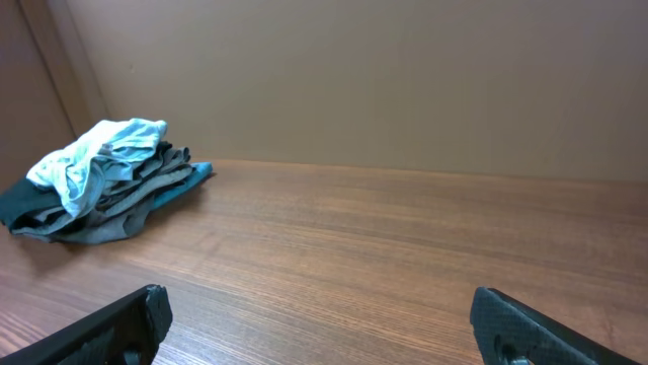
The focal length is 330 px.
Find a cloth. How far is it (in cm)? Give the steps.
Position in the image: (111, 150)
Endpoints: (57, 191), (149, 120)
Size in the image = sqrt((149 - 57)**2 + (191 - 120)**2) = 116 px
Real size ~ 17.6 cm
Distance from the camera = focal length * real size / size in the image = 330 * 17.6 / 116 = 50.1 cm
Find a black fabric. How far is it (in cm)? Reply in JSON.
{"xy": [23, 199], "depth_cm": 49.1}
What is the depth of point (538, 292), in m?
0.323
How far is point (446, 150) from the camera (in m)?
0.577
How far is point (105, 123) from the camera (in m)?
0.606
